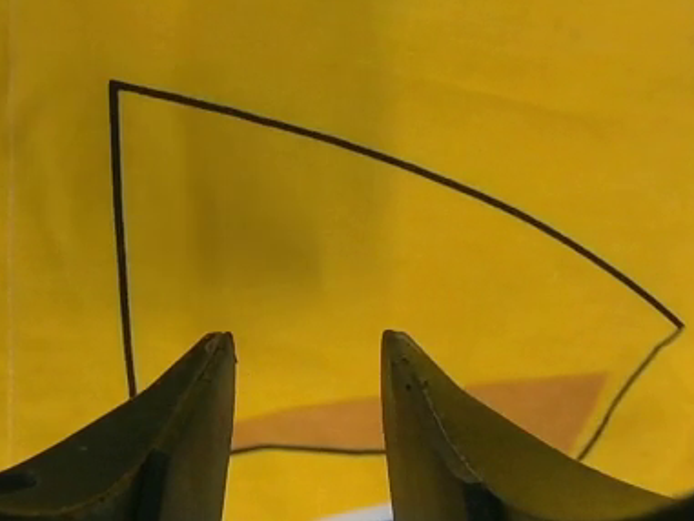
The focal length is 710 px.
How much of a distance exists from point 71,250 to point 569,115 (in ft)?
0.368

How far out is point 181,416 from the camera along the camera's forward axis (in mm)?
96

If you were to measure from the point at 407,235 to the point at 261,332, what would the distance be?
0.040m

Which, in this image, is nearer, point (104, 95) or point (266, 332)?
point (104, 95)

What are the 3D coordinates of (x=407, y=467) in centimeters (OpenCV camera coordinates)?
(0.9, 3.0, 10.6)

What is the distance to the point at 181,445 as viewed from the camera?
0.089m

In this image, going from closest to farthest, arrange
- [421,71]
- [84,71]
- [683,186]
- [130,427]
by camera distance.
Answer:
1. [130,427]
2. [84,71]
3. [421,71]
4. [683,186]

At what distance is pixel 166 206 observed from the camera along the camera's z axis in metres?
0.143

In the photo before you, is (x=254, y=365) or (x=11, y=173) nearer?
(x=11, y=173)

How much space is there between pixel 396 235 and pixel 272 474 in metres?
0.071

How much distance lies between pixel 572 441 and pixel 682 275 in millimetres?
57

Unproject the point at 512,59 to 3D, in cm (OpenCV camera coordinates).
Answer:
(3.5, -4.3, 15.3)

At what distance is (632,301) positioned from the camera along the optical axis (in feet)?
0.637

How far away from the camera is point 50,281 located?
142 millimetres

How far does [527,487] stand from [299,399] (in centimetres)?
10.7

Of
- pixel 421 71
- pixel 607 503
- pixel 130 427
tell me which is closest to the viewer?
pixel 607 503

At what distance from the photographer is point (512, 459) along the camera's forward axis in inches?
3.27

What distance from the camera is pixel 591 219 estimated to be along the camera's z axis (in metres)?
0.178

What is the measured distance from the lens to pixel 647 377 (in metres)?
0.209

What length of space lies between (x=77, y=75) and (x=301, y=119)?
1.73 inches

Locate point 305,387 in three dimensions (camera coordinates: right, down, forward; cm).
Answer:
(-1.0, 3.1, 17.4)

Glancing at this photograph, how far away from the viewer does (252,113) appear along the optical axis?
0.140 metres

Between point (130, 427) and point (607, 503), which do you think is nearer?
point (607, 503)
